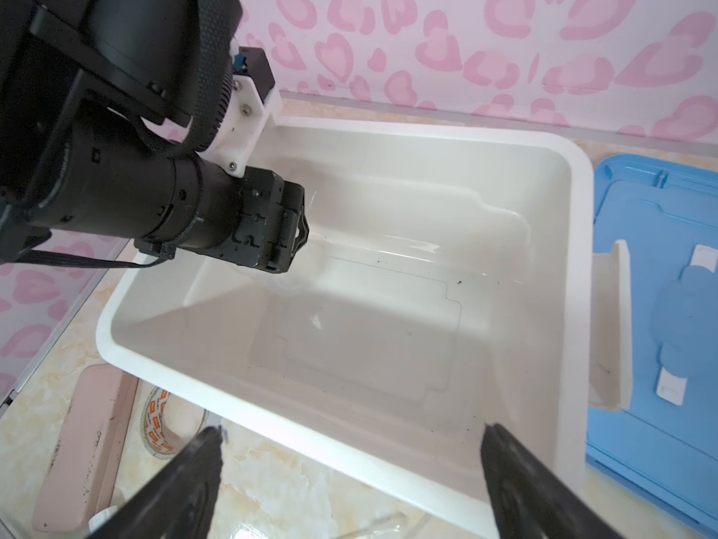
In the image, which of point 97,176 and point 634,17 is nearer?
point 97,176

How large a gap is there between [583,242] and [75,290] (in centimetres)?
73.0

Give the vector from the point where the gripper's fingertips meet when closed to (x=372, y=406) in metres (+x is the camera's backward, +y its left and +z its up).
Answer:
(-0.234, -0.018, -0.088)

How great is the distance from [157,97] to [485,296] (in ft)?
1.105

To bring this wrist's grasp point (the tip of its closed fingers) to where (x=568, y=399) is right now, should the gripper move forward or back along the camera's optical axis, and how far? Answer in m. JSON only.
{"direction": "forward", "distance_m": 0.059}

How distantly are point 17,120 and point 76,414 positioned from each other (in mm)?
403

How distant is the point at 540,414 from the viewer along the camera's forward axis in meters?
0.173

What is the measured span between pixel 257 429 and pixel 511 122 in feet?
1.658

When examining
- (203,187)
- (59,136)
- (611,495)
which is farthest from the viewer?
(611,495)

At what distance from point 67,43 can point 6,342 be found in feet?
2.012

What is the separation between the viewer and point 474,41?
1.354ft

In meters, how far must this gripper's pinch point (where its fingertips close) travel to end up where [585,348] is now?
0.140

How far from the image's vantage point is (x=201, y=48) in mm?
124

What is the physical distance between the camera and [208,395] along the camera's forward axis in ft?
0.626

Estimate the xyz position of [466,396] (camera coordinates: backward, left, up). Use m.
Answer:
(-0.315, -0.110, -0.123)

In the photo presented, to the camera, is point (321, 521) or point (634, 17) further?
point (634, 17)

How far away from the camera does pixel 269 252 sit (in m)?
0.222

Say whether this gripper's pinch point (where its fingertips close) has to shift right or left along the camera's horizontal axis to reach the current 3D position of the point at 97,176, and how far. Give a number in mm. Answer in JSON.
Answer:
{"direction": "left", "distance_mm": 102}

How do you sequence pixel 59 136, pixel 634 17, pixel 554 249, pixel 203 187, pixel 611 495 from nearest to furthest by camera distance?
pixel 59 136 < pixel 203 187 < pixel 554 249 < pixel 611 495 < pixel 634 17

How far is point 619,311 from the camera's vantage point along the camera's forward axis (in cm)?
17.1

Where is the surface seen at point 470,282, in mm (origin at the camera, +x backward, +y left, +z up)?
(-361, -131, -14)

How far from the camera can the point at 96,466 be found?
12.91 inches

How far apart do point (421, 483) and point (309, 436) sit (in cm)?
6.3

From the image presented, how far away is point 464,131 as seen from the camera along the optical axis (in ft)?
0.773

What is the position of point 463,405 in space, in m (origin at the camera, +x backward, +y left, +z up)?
(-0.312, -0.107, -0.130)

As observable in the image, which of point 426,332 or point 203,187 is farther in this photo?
point 426,332

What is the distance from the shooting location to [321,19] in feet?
1.546
